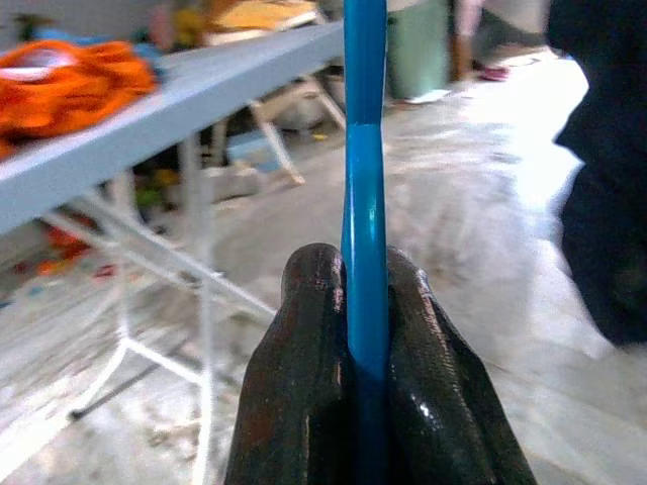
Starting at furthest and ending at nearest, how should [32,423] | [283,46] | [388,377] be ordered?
[32,423] > [283,46] > [388,377]

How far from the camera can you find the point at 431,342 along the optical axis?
0.064 metres

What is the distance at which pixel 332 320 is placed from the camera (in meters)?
0.069

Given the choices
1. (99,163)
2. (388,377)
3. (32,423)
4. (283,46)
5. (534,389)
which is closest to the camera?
(388,377)

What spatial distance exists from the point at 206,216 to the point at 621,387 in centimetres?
89.8

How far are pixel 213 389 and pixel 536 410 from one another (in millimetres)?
660

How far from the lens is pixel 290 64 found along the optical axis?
24.82 inches

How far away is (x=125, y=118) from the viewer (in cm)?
45.7

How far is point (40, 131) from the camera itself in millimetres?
433

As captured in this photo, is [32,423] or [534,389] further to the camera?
[32,423]

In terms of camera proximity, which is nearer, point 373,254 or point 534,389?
point 373,254

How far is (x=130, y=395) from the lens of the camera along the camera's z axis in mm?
1091

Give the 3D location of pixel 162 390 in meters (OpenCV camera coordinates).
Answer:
(-0.433, 0.394, 1.078)

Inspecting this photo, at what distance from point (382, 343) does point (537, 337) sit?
1.022 m

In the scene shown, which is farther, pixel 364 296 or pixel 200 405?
pixel 200 405

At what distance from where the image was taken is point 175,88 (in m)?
0.551

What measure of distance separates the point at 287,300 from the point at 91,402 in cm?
127.0

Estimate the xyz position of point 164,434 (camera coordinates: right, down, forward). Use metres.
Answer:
(-0.382, 0.456, 0.962)

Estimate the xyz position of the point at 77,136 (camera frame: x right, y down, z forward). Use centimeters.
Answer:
(-26.1, -10.7, 42.9)

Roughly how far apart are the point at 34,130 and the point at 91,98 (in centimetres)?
8.2

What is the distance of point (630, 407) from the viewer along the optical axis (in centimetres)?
80.4

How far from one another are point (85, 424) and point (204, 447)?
1.380 feet

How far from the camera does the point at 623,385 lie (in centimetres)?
83.5
